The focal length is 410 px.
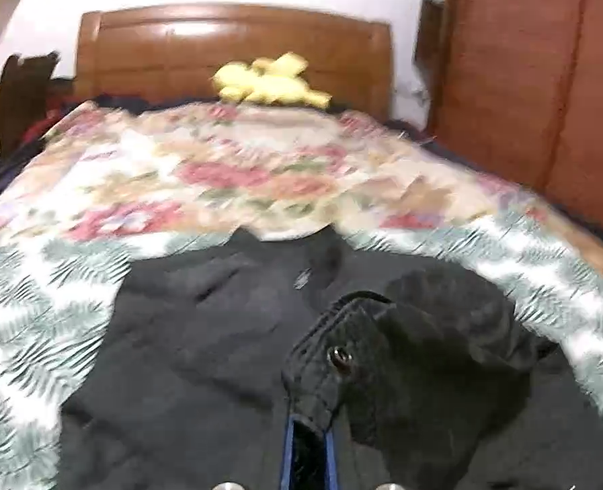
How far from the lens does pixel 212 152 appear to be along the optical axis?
119.5 cm

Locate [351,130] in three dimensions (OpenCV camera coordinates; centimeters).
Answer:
(19.5, -46.5, 160.6)

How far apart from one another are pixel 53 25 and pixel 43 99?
2.038 ft

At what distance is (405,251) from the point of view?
687 millimetres

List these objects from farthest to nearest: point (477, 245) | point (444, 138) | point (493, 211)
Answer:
point (444, 138) > point (493, 211) > point (477, 245)

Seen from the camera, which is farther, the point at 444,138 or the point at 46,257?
the point at 444,138

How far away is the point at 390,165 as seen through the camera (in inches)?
46.03

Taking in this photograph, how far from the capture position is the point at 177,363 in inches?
14.49

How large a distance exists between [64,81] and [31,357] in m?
1.694

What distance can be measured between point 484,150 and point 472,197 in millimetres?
649

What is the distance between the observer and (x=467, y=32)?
4.779 feet

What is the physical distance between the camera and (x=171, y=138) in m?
1.291

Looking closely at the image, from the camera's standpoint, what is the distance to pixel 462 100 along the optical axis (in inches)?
60.85

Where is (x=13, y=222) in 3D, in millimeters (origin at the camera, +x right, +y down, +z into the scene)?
(-586, -68, 693)

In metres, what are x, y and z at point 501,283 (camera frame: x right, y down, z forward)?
(0.323, 0.054, 0.608)

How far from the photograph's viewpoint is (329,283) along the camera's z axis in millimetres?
548

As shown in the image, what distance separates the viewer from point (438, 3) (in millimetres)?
1591

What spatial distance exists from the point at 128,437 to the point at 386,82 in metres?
2.038

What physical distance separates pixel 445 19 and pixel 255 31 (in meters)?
0.838

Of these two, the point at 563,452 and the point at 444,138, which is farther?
the point at 444,138

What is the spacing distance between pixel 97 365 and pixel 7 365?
0.397 feet

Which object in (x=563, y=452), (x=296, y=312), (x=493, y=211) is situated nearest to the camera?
(x=563, y=452)

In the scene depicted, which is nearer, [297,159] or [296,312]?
[296,312]
